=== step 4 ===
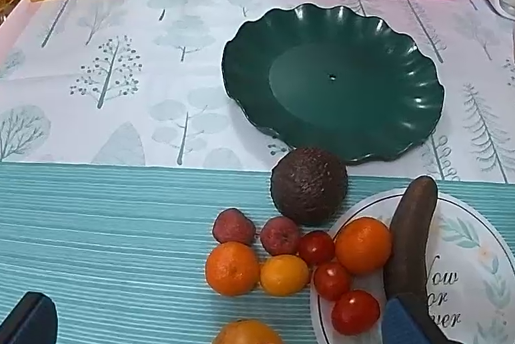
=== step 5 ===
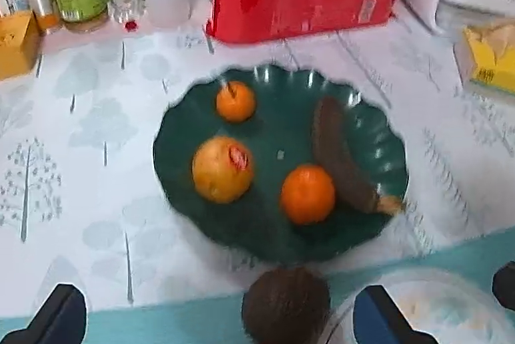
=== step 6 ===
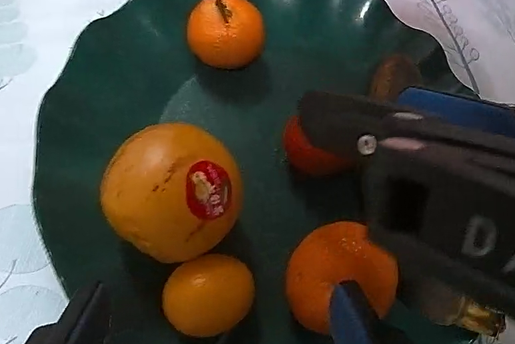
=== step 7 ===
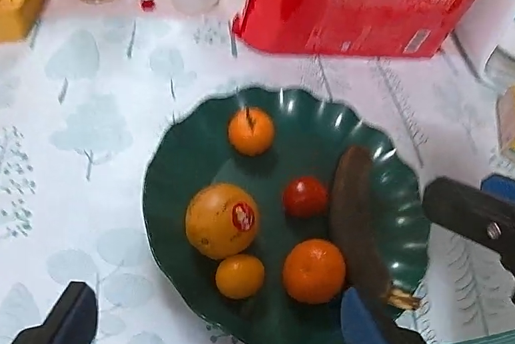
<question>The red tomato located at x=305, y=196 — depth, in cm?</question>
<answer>Looks like 31.2 centimeters.</answer>
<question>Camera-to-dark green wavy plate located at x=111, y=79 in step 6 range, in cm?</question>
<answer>Close to 18.9 centimeters.</answer>
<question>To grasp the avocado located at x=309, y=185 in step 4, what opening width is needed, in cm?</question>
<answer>Close to 6.1 centimeters.</answer>
